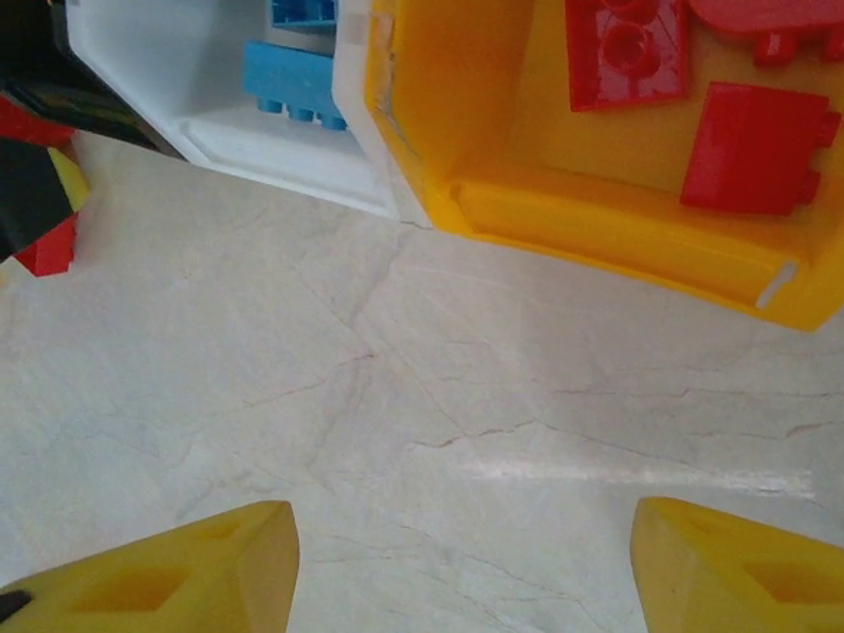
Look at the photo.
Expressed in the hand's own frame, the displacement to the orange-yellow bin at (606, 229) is 41 mm right, 24 mm up and 85 mm forward.
